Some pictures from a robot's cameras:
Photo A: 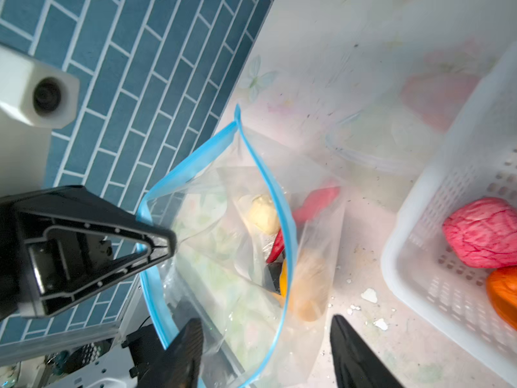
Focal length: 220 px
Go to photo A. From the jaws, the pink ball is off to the right as seen in the photo.
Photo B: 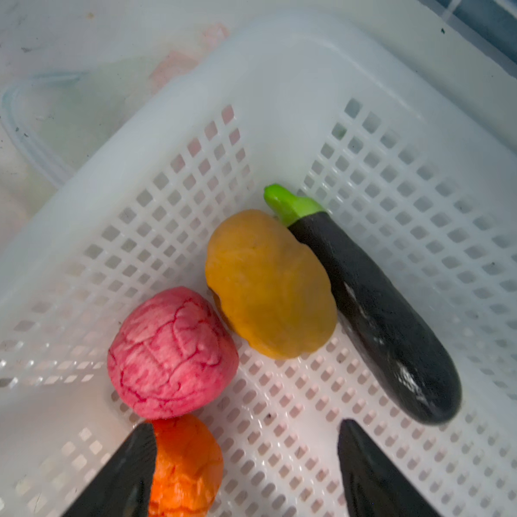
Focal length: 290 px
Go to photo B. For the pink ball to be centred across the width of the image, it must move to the right.
